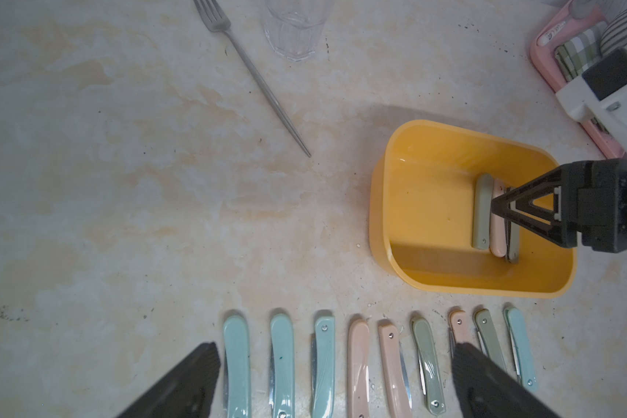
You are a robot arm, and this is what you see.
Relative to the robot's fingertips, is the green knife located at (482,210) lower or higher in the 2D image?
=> The green knife located at (482,210) is higher in the 2D image.
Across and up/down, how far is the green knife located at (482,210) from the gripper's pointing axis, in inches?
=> It's 8.1 in right and 2.5 in down in the gripper's frame.
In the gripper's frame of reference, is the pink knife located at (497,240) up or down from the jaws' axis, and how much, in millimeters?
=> The up/down move of the end effector in its own frame that lines it up with the pink knife located at (497,240) is 94 mm down.
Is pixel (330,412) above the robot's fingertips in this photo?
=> No.
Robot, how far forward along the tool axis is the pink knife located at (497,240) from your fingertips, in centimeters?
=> Approx. 20.1 cm.
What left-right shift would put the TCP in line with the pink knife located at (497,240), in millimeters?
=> Something like 224 mm right.
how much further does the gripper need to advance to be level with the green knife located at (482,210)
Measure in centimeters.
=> 22.0 cm.
